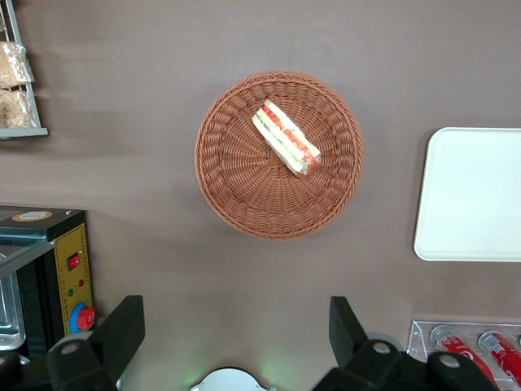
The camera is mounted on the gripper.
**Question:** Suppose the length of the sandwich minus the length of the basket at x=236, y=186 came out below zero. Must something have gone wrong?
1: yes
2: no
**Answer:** 2

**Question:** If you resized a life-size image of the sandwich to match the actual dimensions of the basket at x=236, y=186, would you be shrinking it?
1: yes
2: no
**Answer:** 2

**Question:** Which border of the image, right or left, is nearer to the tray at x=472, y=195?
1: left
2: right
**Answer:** 2

